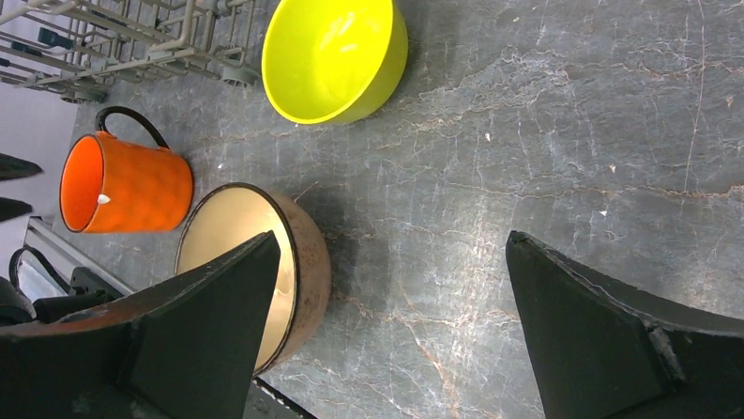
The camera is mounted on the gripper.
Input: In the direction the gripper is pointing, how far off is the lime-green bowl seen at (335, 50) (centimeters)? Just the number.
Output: 20.3
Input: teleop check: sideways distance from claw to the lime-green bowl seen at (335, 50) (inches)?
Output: left: 1.8
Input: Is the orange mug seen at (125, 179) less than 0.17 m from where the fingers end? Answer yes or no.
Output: No
